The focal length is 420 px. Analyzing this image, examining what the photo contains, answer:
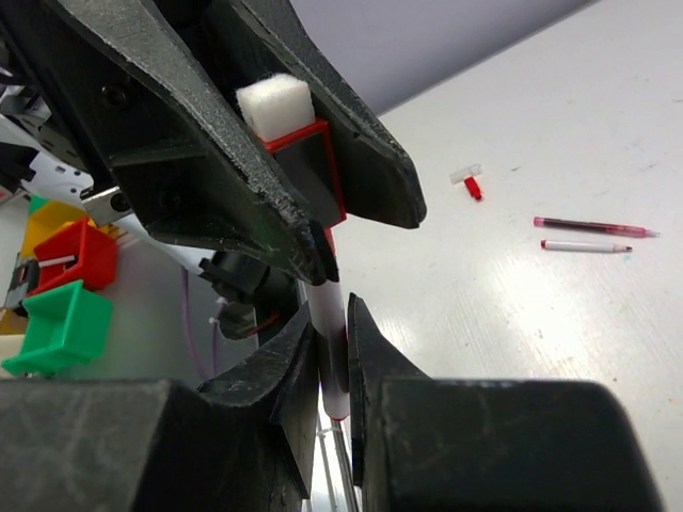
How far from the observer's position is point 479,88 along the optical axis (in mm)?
640

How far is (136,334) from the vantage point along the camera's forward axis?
69.8cm

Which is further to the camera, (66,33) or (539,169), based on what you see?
(539,169)

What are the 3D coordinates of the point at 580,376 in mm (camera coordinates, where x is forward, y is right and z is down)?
(407, 226, 120)

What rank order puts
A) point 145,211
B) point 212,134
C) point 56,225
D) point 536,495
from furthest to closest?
point 56,225 → point 145,211 → point 212,134 → point 536,495

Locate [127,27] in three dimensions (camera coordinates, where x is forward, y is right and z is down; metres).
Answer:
(0.080, -0.043, -0.044)

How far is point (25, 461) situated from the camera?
30mm

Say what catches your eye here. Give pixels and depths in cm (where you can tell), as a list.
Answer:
- red pen [592,224]: 46.5 cm
- white pen [321,293]
- pale pen [586,245]: 45.8 cm
- table [555,118]: 55.6 cm
- loose cap [470,187]: 55.2 cm

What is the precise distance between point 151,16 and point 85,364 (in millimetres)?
789

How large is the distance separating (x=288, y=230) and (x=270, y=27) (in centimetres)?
4.6

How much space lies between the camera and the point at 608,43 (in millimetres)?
576

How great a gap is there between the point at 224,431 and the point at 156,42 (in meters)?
0.073

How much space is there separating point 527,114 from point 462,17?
19.9cm

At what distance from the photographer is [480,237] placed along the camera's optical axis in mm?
521

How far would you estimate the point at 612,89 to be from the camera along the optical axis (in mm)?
540

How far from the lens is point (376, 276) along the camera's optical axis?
1.837 feet

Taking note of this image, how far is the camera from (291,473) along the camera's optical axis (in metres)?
0.065

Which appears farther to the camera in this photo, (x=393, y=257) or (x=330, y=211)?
(x=393, y=257)
